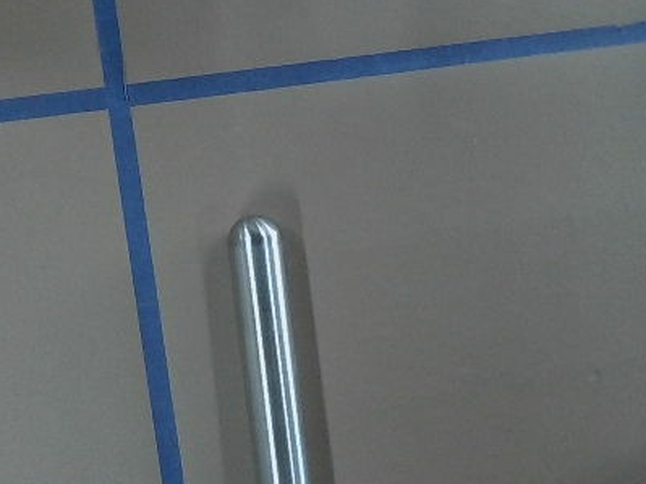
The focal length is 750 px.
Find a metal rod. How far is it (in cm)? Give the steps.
Location: (258, 251)
Edges: (252, 412), (298, 407)
Size in pixels = sqrt((298 - 252)**2 + (412 - 407)**2) = 46 px
Actual size ~ 2.1 cm
Distance = focal length * actual size / size in pixels = 750 * 2.1 / 46 = 34.2 cm
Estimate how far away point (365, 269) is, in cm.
34.5
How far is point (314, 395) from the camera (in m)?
0.35
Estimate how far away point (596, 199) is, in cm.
35.4
